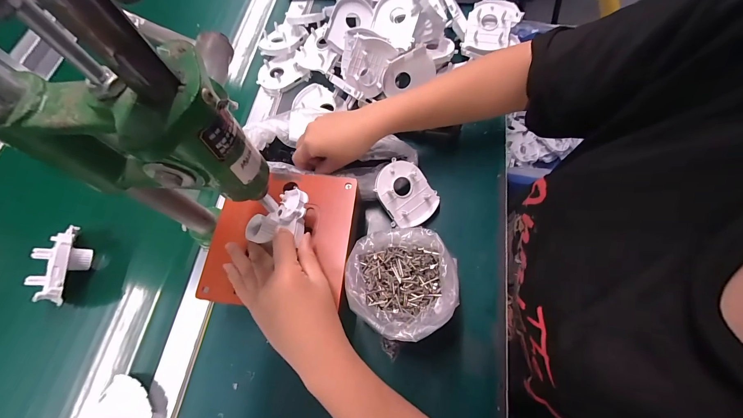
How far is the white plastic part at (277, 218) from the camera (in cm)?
32.1
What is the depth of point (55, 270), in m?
0.37
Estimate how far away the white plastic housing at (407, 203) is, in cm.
39.6
